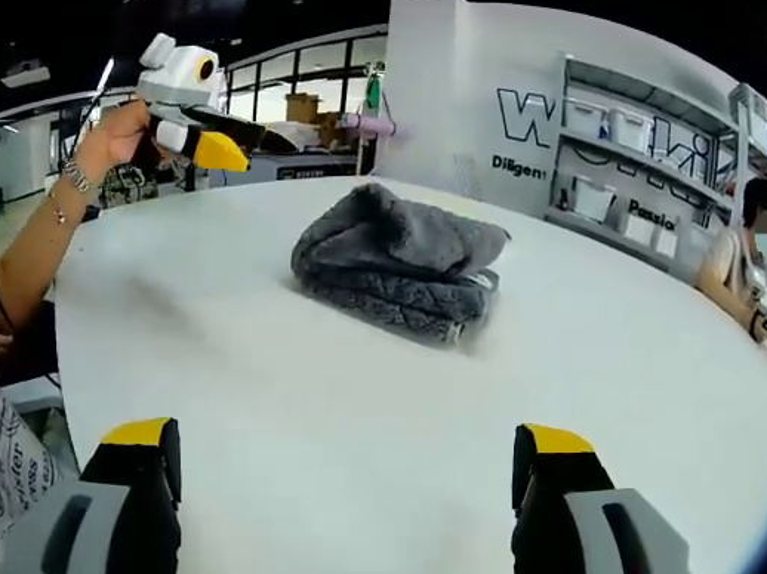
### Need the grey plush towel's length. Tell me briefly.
I'd put the grey plush towel at 18.4 centimeters.

